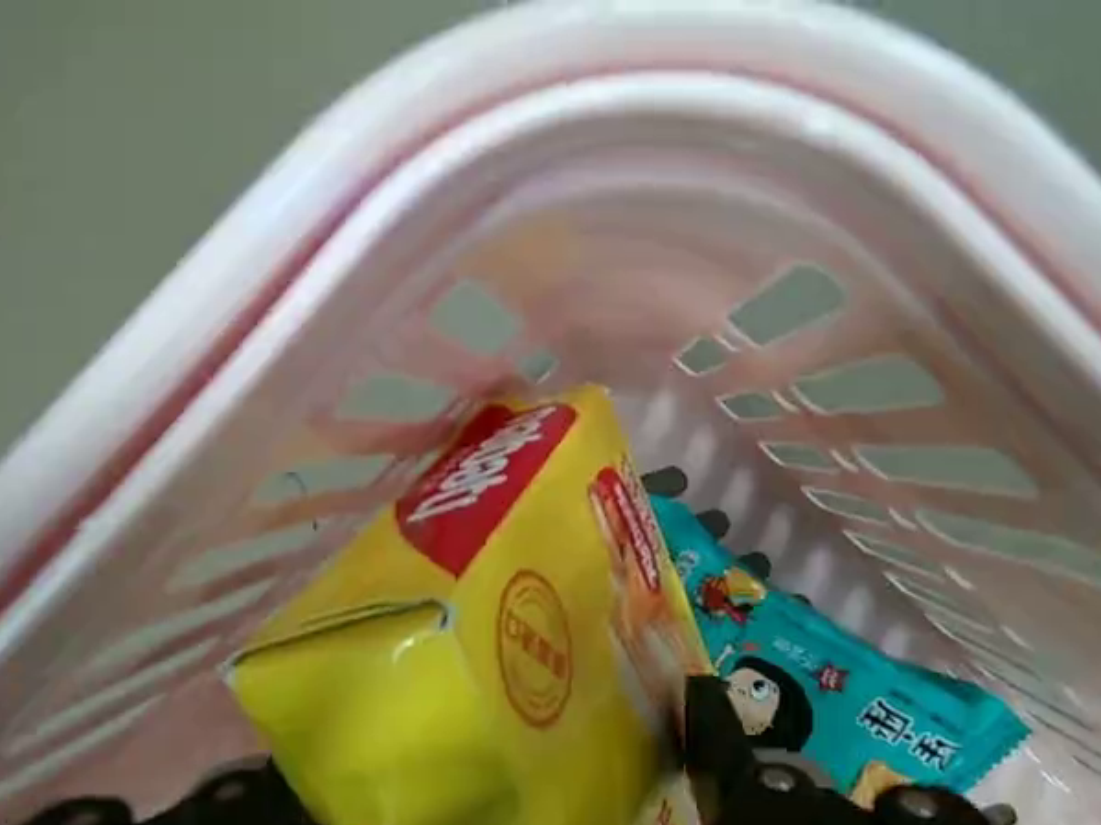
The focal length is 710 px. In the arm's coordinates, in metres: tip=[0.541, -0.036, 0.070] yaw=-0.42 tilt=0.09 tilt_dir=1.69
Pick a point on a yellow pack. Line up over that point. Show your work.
Yellow pack: at (462, 693)
Going straight down, the gripper lands at: (529, 693)
Offset right in the picture ≈ -0.001 m
Offset up in the picture ≈ 0.026 m
Picture right, in the arm's axes = (cos(yaw), sin(yaw)) = (cos(-0.42), sin(-0.42)) = (0.913, -0.408)
Picture up, in the arm's axes = (-sin(yaw), cos(yaw)) = (0.408, 0.913)
Move = offset right · picture right + offset up · picture up = -0.001 · (0.913, -0.408) + 0.026 · (0.408, 0.913) = (0.010, 0.024) m
Target = tip + move = (0.541, -0.036) + (0.010, 0.024) = (0.551, -0.012) m
Length of the move = √(0.010² + 0.024²) = 0.026 m
Already lined up (within 0.02 m)? 0.026 ≥ 0.02, so no
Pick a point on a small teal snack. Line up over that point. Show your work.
Small teal snack: at (817, 693)
Going straight down, the gripper lands at: (529, 693)
Offset right in the picture ≈ 0.071 m
Offset up in the picture ≈ -0.011 m
Picture right, in the arm's axes = (cos(yaw), sin(yaw)) = (cos(-0.42), sin(-0.42)) = (0.913, -0.408)
Picture up, in the arm's axes = (-sin(yaw), cos(yaw)) = (0.408, 0.913)
Move = offset right · picture right + offset up · picture up = 0.071 · (0.913, -0.408) + (-0.011) · (0.408, 0.913) = (0.060, -0.039) m
Target = tip + move = (0.541, -0.036) + (0.060, -0.039) = (0.601, -0.075) m
Length of the move = √(0.060² + (-0.039)²) = 0.072 m
Already lined up (within 0.02 m)? 0.072 ≥ 0.02, so no
